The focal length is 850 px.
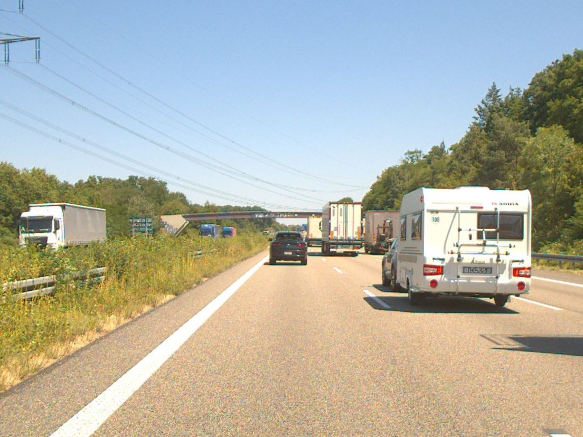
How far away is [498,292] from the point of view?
16230 millimetres

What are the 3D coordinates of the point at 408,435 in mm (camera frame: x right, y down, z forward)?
(909, 1608, 6592)

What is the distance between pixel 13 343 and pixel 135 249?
13.6 metres

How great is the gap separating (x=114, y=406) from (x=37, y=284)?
682 cm

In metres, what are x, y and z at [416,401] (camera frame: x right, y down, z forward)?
(1.17, 1.64, 7.95)

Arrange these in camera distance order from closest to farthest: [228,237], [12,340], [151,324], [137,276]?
1. [12,340]
2. [151,324]
3. [137,276]
4. [228,237]

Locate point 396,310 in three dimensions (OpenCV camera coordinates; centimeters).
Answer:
(220, 183, 1775)

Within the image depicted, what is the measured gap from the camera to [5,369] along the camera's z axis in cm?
947

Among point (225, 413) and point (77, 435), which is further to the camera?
point (225, 413)

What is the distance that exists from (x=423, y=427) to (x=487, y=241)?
10.0m

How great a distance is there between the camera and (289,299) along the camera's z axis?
2051 cm

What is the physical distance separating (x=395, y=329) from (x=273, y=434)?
7.86 m

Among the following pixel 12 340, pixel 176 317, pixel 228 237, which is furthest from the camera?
pixel 228 237

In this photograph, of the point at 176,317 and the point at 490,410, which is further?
the point at 176,317

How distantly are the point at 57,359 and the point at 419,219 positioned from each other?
32.1 feet

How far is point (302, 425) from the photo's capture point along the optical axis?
6867mm

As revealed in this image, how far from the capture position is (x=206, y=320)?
1530 cm

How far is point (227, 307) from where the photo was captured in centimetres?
1804

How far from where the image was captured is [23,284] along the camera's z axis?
40.1 ft

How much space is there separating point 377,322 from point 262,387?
275 inches

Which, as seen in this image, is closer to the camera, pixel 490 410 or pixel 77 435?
pixel 77 435

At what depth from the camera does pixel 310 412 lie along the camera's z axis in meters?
7.43

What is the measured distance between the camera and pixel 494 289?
53.3 feet
